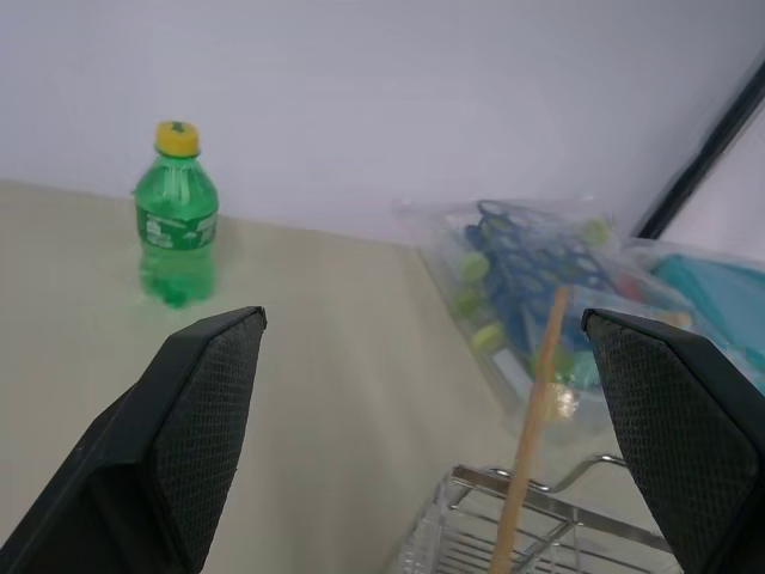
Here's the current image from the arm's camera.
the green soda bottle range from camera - 36.8 cm
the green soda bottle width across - 6.1 cm
